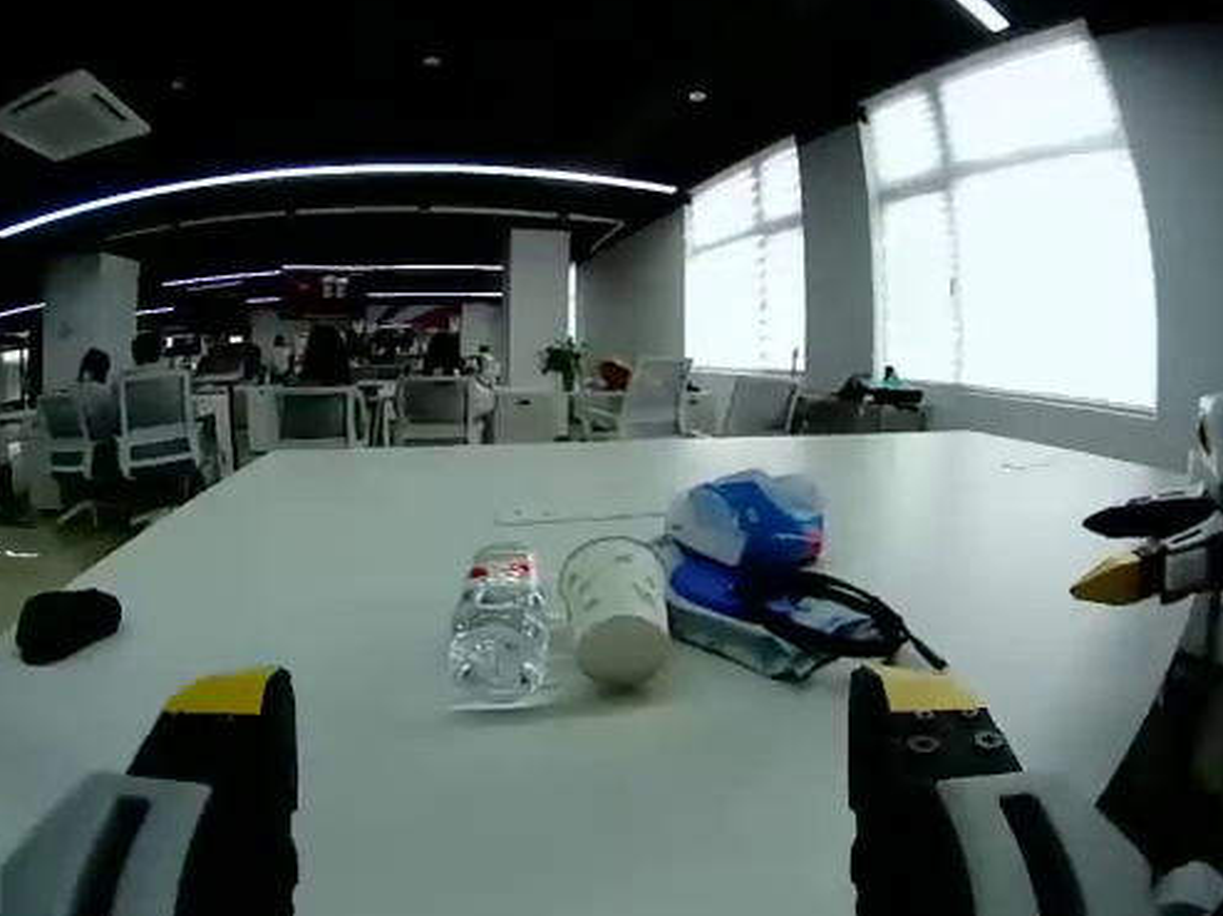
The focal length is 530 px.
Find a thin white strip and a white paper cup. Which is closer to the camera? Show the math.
Thin white strip: at (370, 167), depth ≈ 347.7 cm
White paper cup: at (611, 577), depth ≈ 30.7 cm
Comparison: 30.7 < 347.7
Answer: white paper cup
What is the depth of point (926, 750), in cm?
6.2
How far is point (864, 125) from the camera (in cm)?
247.6
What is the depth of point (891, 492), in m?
0.749
